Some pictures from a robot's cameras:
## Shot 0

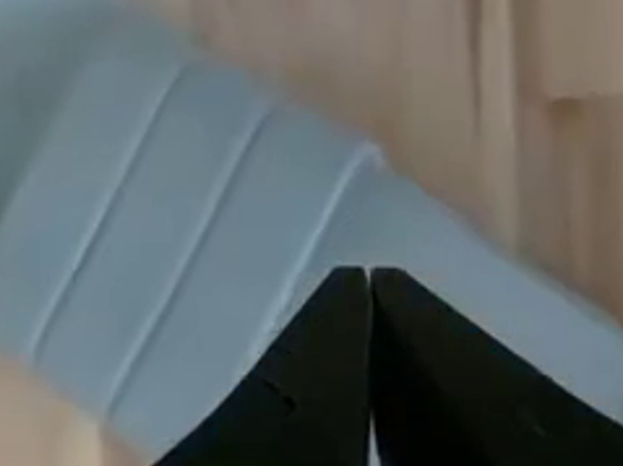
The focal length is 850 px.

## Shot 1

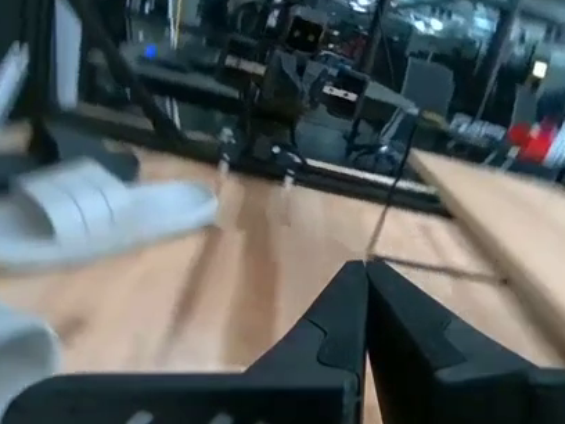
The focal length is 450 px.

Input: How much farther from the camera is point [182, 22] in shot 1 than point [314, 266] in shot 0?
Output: 116.9 inches
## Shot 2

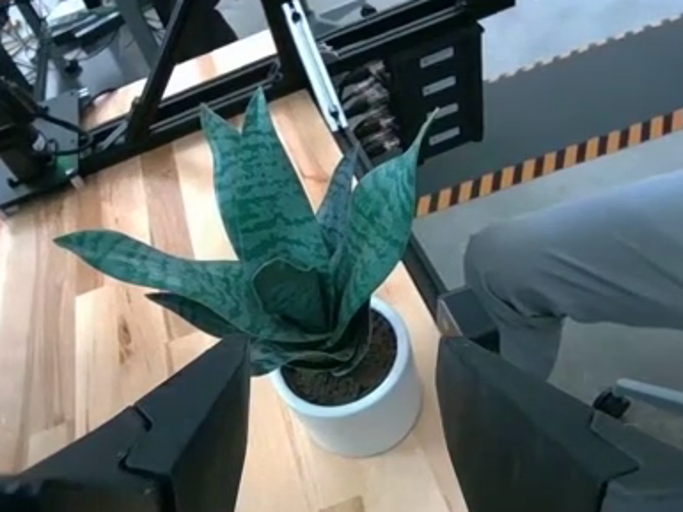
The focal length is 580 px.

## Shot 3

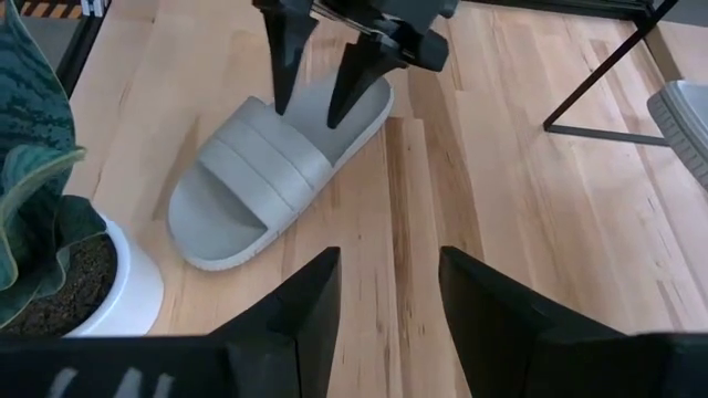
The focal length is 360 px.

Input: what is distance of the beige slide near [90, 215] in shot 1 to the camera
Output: ~16.3 inches
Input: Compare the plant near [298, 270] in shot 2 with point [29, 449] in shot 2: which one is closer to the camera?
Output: the plant near [298, 270] in shot 2
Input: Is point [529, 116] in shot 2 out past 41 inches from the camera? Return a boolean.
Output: true
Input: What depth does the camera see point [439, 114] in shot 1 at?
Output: ~135.4 inches
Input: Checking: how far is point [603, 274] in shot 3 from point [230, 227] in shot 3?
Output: ~14.0 inches
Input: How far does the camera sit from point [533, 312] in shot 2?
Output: ~34.7 inches
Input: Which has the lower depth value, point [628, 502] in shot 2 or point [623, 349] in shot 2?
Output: point [628, 502] in shot 2
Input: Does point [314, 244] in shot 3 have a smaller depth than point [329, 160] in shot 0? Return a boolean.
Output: false
